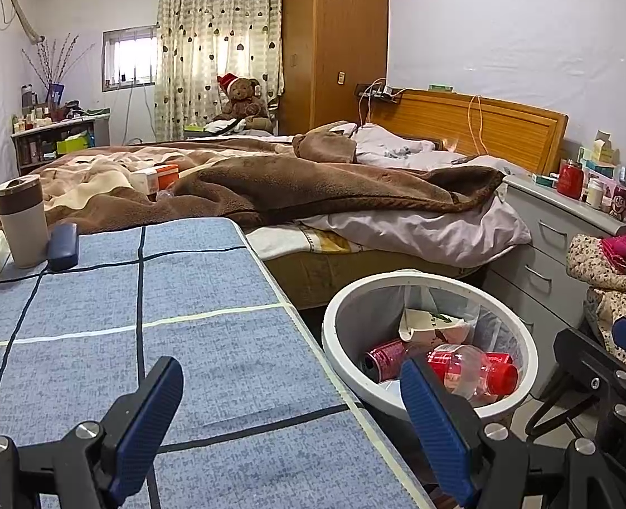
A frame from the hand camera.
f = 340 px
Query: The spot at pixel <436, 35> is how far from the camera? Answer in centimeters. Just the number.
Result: 157.8
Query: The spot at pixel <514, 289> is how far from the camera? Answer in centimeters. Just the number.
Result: 90.5
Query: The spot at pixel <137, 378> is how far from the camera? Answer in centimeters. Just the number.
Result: 25.5
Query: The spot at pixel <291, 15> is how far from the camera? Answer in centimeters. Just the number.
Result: 212.8
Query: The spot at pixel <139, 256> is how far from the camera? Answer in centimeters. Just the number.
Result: 44.3
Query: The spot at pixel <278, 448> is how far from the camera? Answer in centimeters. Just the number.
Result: 21.1
